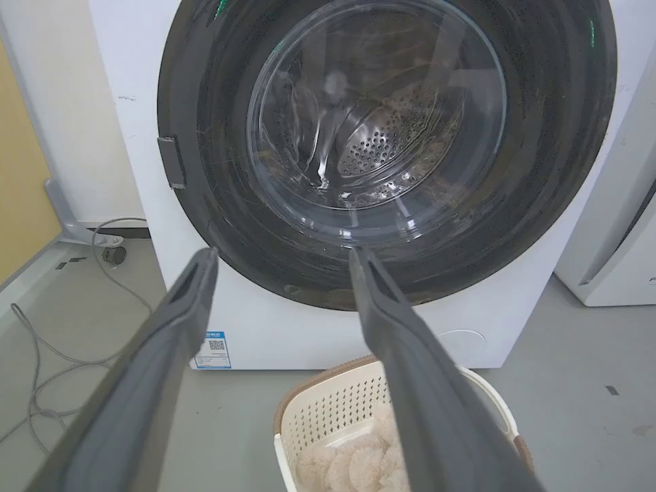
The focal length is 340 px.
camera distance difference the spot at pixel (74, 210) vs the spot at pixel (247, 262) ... 54.1 cm
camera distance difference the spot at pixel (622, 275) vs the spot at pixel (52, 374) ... 15.1 cm
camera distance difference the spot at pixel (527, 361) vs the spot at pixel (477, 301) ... 16.9 cm
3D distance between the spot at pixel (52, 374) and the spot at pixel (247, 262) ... 57.3 cm
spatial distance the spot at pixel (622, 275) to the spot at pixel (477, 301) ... 47.8 cm
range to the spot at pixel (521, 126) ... 38.8 cm
